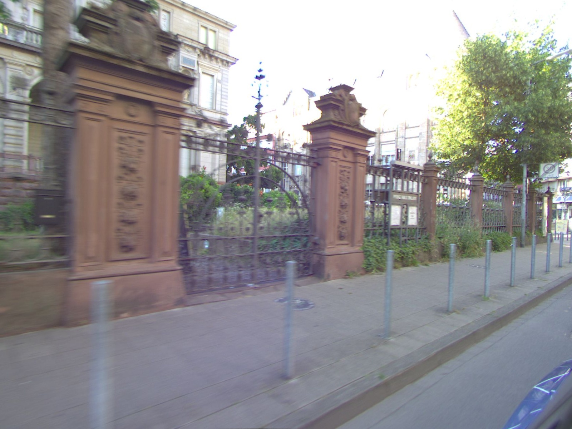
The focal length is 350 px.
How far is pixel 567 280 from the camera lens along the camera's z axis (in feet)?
27.1

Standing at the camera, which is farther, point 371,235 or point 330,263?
point 371,235

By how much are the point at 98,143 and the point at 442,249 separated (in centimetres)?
902

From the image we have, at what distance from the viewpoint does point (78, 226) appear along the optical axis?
12.1 ft

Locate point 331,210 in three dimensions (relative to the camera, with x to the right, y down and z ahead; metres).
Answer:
(0.85, -0.07, 6.68)

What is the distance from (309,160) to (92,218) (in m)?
3.89

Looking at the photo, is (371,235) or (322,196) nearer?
(322,196)

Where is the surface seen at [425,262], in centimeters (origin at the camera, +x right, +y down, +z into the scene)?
(338, 112, 892)

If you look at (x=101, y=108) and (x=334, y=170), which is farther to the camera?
(x=334, y=170)

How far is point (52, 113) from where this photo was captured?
3.57 metres

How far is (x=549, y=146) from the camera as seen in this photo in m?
14.0

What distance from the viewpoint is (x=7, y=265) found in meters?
3.62

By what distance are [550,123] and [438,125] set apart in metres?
4.32

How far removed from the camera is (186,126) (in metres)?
4.62

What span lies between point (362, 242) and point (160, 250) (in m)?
4.34

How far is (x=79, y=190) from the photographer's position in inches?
145

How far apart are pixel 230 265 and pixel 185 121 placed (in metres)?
3.40

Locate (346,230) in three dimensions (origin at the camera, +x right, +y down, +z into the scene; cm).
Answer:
(117, 30, 704)

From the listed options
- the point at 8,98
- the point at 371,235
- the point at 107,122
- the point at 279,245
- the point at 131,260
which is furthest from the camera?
the point at 371,235

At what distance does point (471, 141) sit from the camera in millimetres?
15927

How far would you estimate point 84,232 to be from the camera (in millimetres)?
3721

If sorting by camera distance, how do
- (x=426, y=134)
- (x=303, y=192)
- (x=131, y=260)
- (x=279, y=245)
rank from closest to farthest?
(x=131, y=260), (x=303, y=192), (x=279, y=245), (x=426, y=134)

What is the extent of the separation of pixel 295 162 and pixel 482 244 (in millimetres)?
7980
